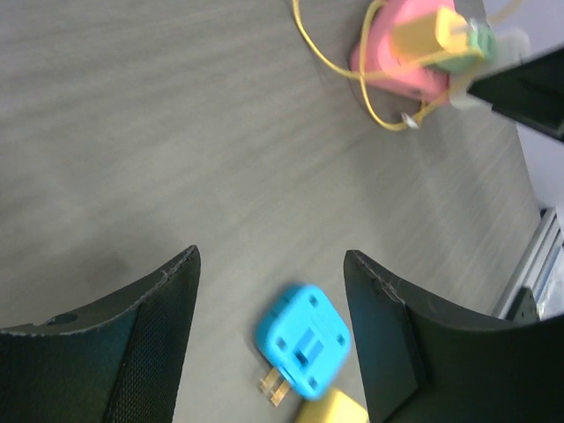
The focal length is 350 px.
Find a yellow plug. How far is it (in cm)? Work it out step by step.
Position in the image: (437, 33)
Endpoints: (390, 36), (466, 31)
Apparent size = √((466 − 390)² + (36 − 31)²) = 76 px
True size ≈ 5.5 cm
Depth = focal length × true size / apparent size = 350 × 5.5 / 76 = 25.3 cm
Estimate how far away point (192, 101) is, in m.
0.206
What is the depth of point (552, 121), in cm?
23.8
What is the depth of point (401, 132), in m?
0.338
